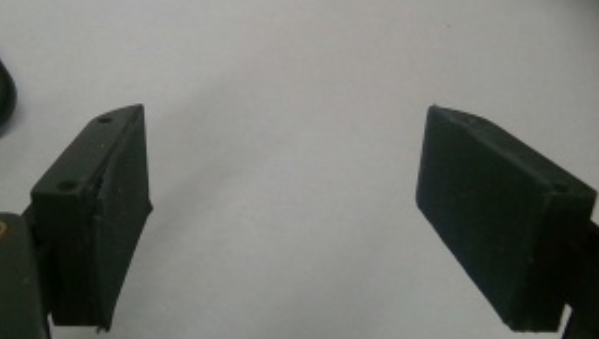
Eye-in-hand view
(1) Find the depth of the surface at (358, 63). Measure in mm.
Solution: 205 mm.
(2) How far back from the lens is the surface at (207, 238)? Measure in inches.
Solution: 5.8 in.
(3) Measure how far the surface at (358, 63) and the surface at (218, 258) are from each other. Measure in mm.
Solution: 106 mm.
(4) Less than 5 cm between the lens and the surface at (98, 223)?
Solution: No.
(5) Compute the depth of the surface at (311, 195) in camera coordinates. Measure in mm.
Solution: 172 mm.
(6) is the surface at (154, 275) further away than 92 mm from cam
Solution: Yes.
